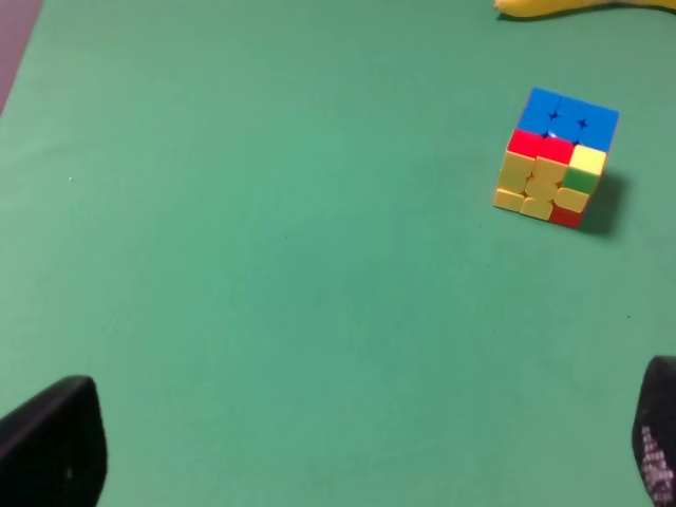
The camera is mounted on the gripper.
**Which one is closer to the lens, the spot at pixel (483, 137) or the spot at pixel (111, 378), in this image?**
spot at pixel (111, 378)

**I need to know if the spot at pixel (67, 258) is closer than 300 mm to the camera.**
no

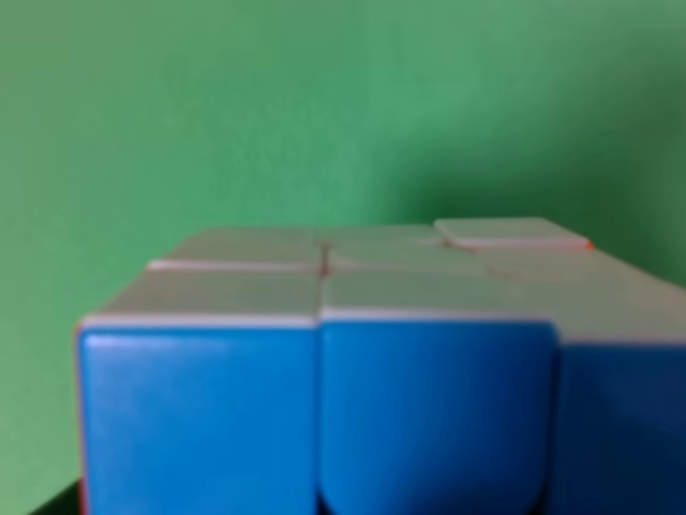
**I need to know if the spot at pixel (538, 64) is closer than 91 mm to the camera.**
no

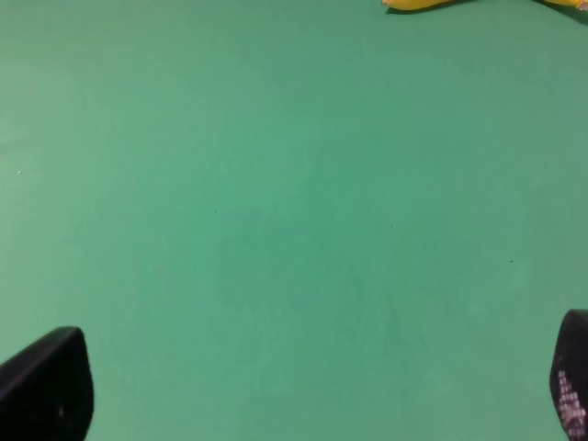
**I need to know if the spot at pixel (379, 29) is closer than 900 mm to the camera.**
yes

